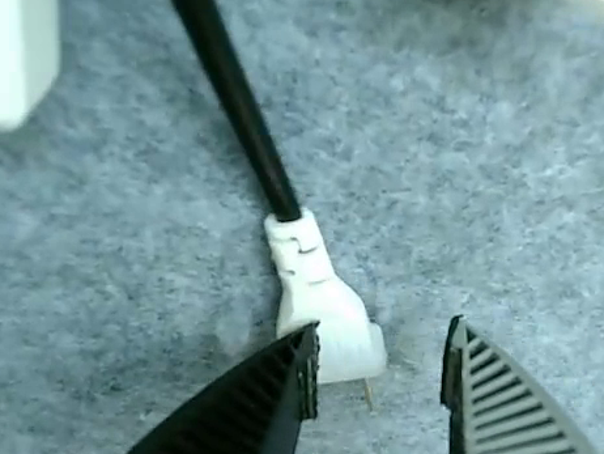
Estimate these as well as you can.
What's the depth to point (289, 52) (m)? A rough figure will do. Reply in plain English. The distance between the lens and point (289, 52) is 0.09 metres.
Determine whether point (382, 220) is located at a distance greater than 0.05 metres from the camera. yes
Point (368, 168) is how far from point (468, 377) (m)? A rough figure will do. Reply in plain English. The segment joining point (468, 377) and point (368, 168) has a length of 0.04 metres.
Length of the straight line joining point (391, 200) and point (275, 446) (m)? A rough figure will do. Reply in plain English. The 3D distance between point (391, 200) and point (275, 446) comes to 0.05 metres.
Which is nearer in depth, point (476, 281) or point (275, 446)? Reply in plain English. Between point (476, 281) and point (275, 446), the one closer to the camera is point (275, 446).
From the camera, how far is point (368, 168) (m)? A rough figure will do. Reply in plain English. The scene depth at point (368, 168) is 0.11 metres.
